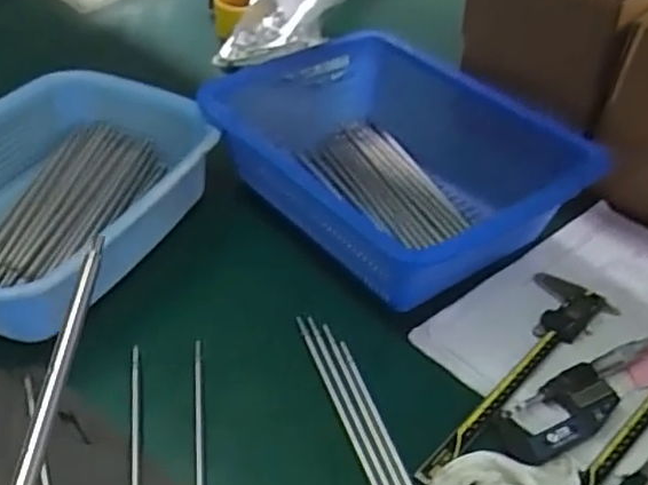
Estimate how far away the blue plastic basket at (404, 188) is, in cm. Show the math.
Endpoints: (197, 97), (609, 165)
Physical size ~ 43.6 cm
Size in the image = sqrt((609 - 197)**2 + (165 - 97)**2) = 418 px
Focal length ~ 710 px
Depth = focal length * physical size / size in the image = 710 * 43.6 / 418 = 74.1 cm
